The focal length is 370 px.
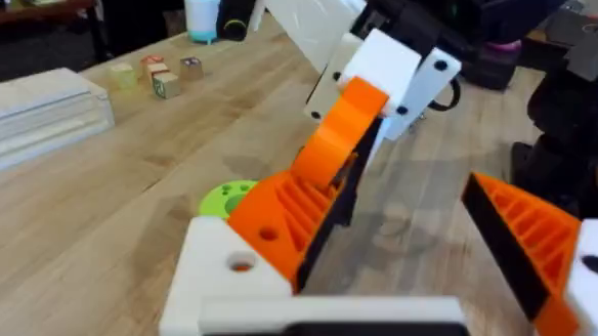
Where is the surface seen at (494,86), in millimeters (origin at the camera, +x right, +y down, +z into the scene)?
(375, -157, 724)

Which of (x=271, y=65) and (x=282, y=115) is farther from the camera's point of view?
(x=271, y=65)

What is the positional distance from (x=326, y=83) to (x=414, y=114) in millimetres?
61

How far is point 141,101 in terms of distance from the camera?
0.57 meters

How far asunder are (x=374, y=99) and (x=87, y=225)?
32.6cm

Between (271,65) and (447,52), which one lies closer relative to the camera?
(447,52)

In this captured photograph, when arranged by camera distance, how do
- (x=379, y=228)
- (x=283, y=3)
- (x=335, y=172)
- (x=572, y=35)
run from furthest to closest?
(x=572, y=35)
(x=379, y=228)
(x=283, y=3)
(x=335, y=172)

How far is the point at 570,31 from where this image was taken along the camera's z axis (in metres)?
1.61

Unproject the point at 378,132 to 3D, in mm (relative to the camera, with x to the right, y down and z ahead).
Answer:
(47, -21, 224)

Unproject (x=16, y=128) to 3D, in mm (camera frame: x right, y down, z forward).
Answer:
(-340, -48, 443)

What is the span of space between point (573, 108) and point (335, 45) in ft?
0.89

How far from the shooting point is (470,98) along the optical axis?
69.1cm

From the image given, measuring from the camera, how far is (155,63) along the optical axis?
62.2 cm

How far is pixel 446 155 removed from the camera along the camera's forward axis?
530 millimetres

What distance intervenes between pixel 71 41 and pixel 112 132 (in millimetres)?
3096

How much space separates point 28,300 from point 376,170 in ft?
1.26

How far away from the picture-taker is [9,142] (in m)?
0.44

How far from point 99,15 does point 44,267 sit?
2.68 m

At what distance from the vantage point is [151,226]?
0.37 meters

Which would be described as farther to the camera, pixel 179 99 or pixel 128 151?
pixel 179 99

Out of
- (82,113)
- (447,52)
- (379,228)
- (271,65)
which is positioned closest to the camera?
(447,52)

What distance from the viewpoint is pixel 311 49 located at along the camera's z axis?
275mm

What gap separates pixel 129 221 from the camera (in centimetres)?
37.6
